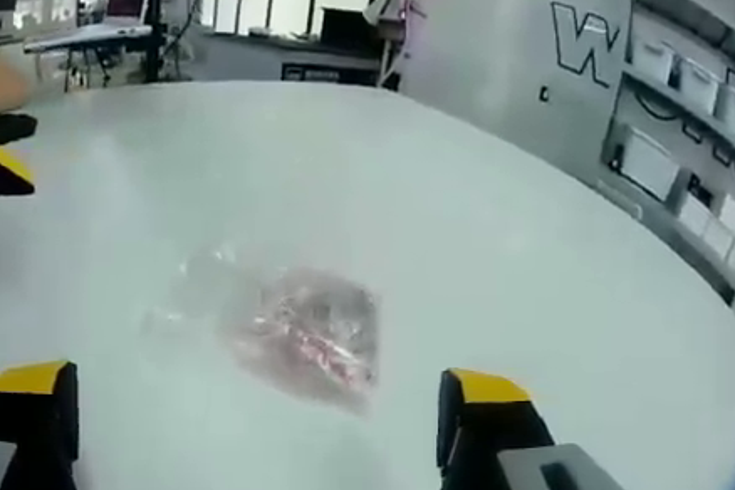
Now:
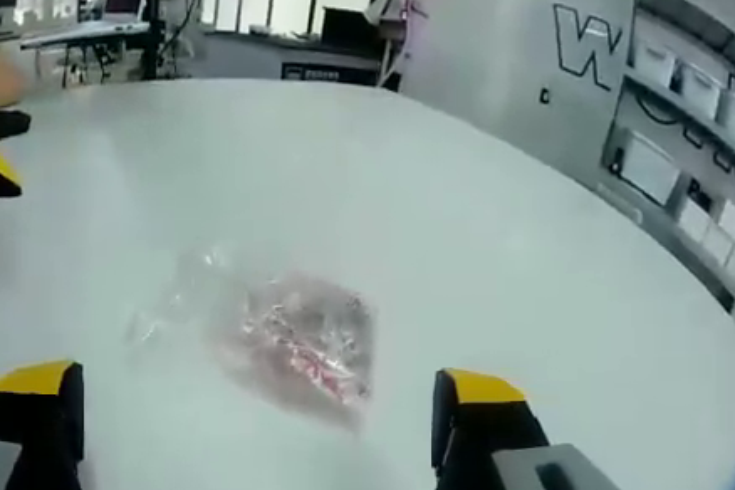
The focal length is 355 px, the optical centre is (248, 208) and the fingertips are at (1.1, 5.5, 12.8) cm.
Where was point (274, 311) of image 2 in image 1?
[283, 302]
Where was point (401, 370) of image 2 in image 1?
[407, 360]
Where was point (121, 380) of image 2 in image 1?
[134, 373]
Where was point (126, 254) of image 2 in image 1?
[136, 252]
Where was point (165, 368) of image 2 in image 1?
[179, 359]
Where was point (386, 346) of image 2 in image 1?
[392, 334]
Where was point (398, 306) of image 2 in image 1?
[402, 297]
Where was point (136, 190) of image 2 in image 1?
[143, 190]
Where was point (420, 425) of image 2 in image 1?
[425, 421]
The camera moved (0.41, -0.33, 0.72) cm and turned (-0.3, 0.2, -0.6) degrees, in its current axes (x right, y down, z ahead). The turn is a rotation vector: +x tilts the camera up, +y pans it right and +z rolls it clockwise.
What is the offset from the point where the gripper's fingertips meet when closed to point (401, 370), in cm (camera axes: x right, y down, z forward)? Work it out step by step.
In image 1: (407, 360)
Lens distortion: too large to triangulate
Depth ≈ 17.0 cm
Right of the camera ≈ 8.5 cm
Down from the camera ≈ 9.0 cm
From the fingertips = (right, down, depth) - fingertips = (8.5, 9.0, 17.0) - (1.1, 5.5, 12.8) = (7.4, 3.5, 4.2) cm
Between the fingers? no
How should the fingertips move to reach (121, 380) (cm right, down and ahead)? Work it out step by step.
In image 1: (134, 373)
Lens distortion: too large to triangulate
Depth ≈ 14.9 cm
Right of the camera ≈ -6.2 cm
Down from the camera ≈ 8.3 cm
From the fingertips = (right, down, depth) - fingertips = (-6.2, 8.3, 14.9) - (1.1, 5.5, 12.8) = (-7.3, 2.8, 2.1) cm
Between the fingers? no
